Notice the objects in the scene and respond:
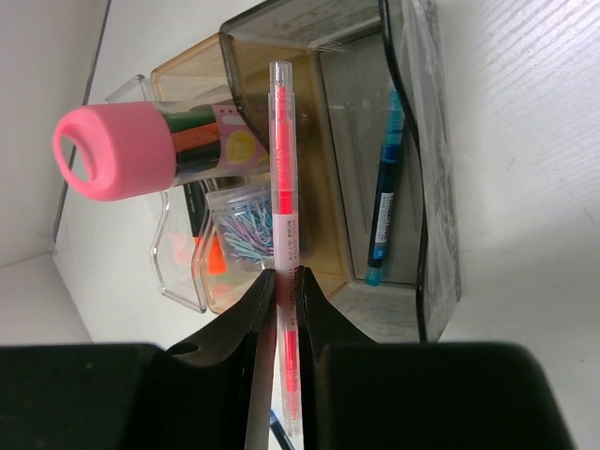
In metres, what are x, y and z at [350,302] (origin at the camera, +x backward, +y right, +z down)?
(-0.240, 0.031, 0.048)

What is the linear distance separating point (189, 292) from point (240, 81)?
0.568 ft

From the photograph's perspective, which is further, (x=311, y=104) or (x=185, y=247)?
(x=185, y=247)

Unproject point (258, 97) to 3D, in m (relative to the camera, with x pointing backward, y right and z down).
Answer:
(-0.180, -0.021, -0.064)

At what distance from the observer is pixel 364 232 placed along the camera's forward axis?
8.98 inches

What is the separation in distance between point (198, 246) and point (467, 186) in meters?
0.171

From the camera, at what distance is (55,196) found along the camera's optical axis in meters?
0.663

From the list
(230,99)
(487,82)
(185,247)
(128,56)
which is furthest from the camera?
(128,56)

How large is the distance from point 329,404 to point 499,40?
0.576 ft

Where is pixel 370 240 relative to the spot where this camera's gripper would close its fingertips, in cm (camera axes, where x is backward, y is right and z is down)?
(-6.5, 4.5, -1.2)

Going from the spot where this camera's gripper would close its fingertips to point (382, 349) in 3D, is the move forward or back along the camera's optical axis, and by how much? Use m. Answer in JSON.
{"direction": "back", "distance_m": 0.116}

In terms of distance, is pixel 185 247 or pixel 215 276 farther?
pixel 185 247

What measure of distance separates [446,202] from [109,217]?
48.3 cm

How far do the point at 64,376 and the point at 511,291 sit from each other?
197 mm

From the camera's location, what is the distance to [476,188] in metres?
0.179

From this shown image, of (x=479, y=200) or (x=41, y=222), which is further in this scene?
(x=41, y=222)

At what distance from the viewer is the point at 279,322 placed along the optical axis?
0.137 meters

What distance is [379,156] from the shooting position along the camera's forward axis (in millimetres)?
207

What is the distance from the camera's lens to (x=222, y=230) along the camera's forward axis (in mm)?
236

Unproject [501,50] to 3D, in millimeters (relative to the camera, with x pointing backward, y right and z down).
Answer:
(-156, 85, -76)

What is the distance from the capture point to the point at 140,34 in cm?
33.5

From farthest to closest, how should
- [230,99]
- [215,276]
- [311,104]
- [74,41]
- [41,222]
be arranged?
[41,222] > [74,41] > [215,276] > [311,104] > [230,99]

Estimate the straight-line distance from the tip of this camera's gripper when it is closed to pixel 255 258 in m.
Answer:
0.083

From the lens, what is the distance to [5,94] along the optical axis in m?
0.411

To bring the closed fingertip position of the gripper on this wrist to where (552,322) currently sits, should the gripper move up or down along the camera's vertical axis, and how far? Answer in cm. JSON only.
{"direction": "down", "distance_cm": 2.6}

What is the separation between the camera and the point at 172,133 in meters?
0.166

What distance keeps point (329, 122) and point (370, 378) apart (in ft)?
0.672
